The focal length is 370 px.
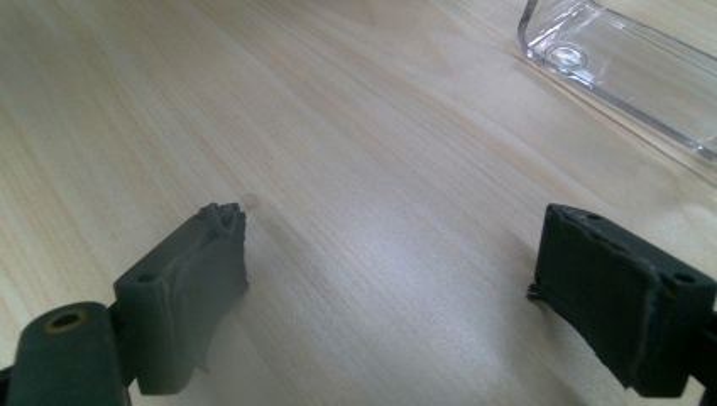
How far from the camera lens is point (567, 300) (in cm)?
8.1

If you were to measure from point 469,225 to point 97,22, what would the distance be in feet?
0.58

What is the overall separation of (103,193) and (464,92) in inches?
4.98

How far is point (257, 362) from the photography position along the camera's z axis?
9.1 centimetres

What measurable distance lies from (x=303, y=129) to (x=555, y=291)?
90 millimetres

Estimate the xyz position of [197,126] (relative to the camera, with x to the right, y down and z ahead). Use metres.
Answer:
(-0.056, -0.027, 0.128)

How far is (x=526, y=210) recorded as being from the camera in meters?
0.11

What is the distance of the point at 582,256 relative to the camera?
0.07 metres

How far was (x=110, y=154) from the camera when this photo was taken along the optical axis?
0.402ft

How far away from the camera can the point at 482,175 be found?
118 millimetres

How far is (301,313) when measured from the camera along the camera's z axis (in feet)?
0.32

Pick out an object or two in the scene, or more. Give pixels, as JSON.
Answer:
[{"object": "clear holder", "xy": [618, 58]}]

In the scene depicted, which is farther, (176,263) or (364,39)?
(364,39)

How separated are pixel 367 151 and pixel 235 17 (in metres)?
0.09

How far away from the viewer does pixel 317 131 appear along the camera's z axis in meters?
0.13

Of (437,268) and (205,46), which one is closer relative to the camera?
(437,268)

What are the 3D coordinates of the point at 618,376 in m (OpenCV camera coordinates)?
(0.048, 0.032, 0.068)

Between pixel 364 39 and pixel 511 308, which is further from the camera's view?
pixel 364 39
